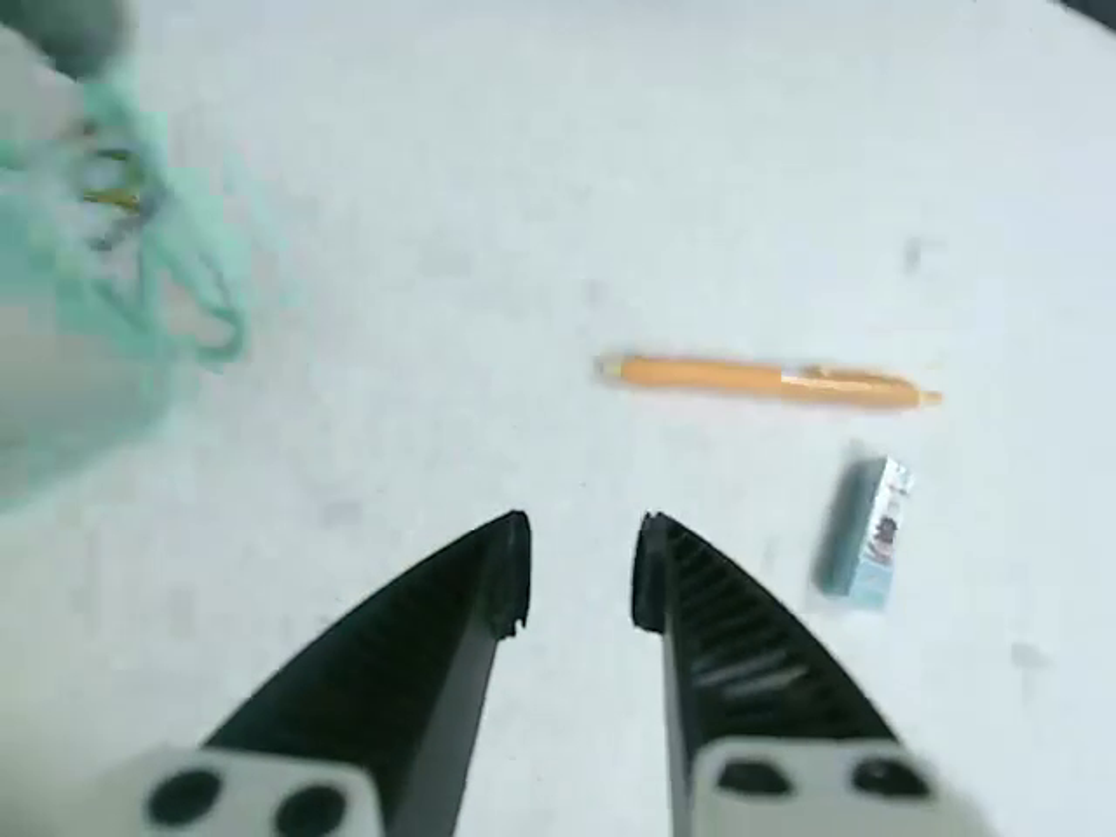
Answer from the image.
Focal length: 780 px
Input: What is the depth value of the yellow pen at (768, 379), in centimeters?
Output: The depth is 33.5 cm.
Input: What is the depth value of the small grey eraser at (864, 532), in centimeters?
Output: The depth is 32.8 cm.
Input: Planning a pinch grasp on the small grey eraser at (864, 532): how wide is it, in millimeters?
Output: I'd say 29 mm.
